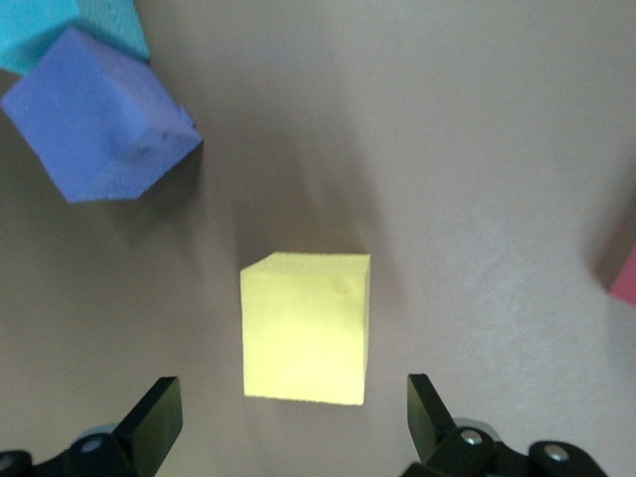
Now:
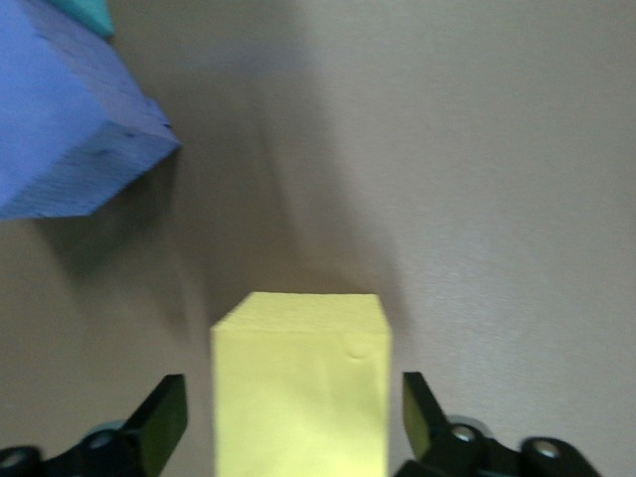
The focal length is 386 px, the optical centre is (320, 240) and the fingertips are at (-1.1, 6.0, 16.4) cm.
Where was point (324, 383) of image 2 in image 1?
[318, 310]
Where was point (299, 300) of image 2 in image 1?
[306, 256]
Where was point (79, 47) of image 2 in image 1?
[127, 74]
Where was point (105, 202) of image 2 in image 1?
[149, 187]
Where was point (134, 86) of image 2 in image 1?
[167, 98]
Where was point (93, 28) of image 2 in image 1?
[136, 56]
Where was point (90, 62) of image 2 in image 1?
[136, 84]
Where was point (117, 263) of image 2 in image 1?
[162, 232]
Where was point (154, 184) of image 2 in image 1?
[185, 171]
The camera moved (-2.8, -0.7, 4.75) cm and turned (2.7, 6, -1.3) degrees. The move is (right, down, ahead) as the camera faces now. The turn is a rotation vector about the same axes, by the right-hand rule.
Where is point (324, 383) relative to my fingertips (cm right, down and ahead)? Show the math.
Same point in image 1: (318, 310)
Lens distortion: small
Corrected for the turn = (318, 310) rotated by (-2.7, -6, 1.3) degrees = (275, 329)
Shift in y = 329 - 383 = -54 px
Pixels from centre = 329 - 240 = 89 px
Depth = (focal length * move down - pixels from centre * move ahead) / shift = (386 * (-0.7) - 89 * 4.75) / (-54) = (-270.2 - 422.75) / (-54) = -692.95 / (-54) = 12.8 cm
Right of the camera = (x - centre x) * depth / focal length = (324 - 320) * 12.8 / 386 = 0.1 cm
Down from the camera = (y - centre y) * depth / focal length = (383 - 240) * 12.8 / 386 = 4.7 cm
From the fingertips = (right, down, depth) - fingertips = (0.1, 4.7, 12.8) - (-1.1, 6.0, 16.4) = (1.2, -1.3, -3.6) cm
Between the fingers? maybe
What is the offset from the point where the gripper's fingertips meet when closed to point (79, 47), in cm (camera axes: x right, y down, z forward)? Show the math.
Same point in image 1: (127, 74)
Lens distortion: small
Corrected for the turn = (127, 74) rotated by (-2.7, -6, 1.3) degrees = (82, 81)
Shift in y = 81 - 47 = 34 px
Pixels from centre = 81 - 240 = -159 px
Depth = (focal length * move down - pixels from centre * move ahead) / shift = (386 * (-0.7) - (-159) * 4.75) / 34 = (-270.2 - (-755.25)) / 34 = 485.05 / 34 = 14.3 cm
Right of the camera ~ -9.1 cm
Down from the camera ~ -7.2 cm
From the fingertips = (right, down, depth) - fingertips = (-9.1, -7.2, 14.3) - (-1.1, 6.0, 16.4) = (-8.0, -13.2, -2.1) cm
Between the fingers? no
